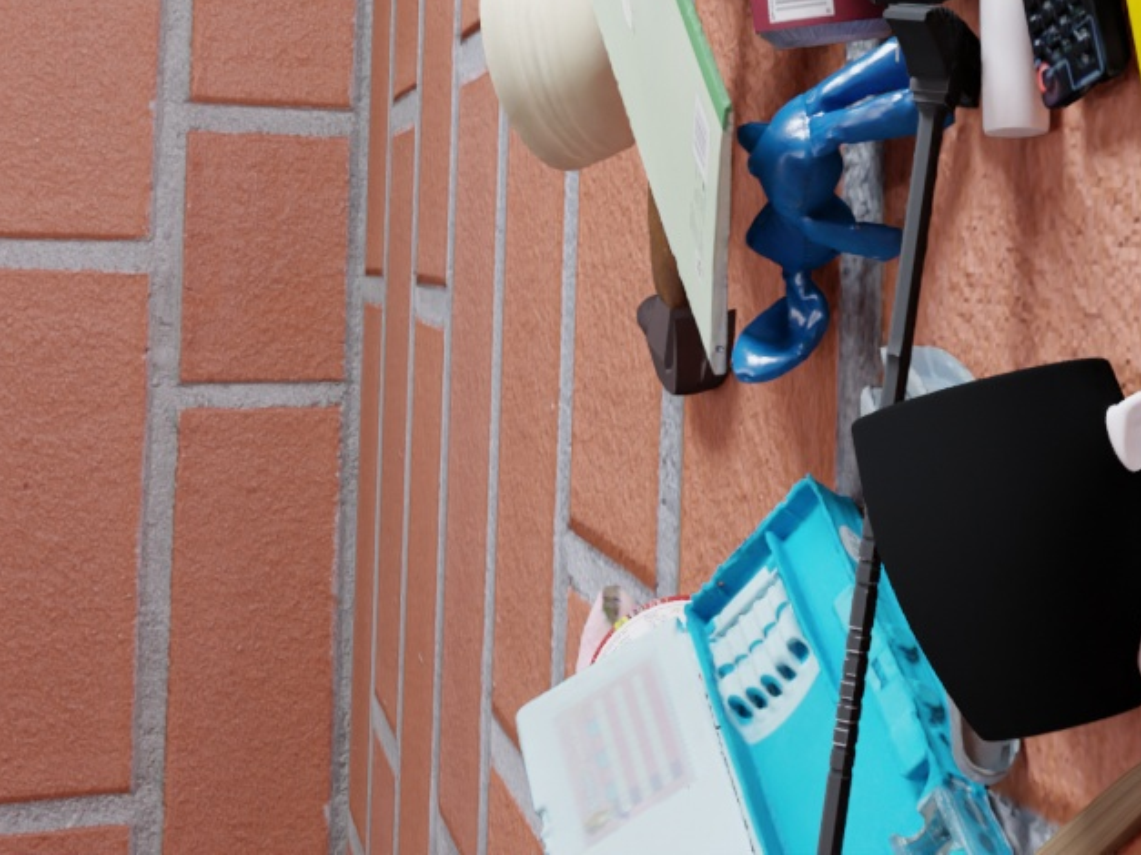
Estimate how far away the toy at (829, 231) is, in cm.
69.7
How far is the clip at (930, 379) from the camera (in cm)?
59.6
